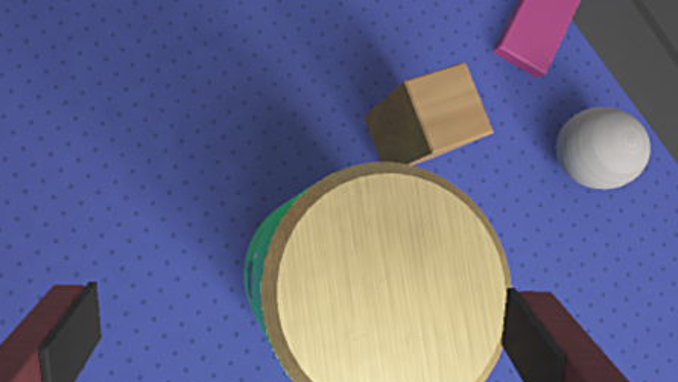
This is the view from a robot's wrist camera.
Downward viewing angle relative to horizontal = 76°
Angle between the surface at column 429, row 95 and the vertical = 90°
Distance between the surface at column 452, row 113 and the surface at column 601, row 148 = 8.7 cm
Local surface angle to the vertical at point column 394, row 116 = 0°
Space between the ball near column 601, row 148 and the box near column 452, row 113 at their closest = 5.8 cm
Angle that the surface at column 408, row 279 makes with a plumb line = 90°
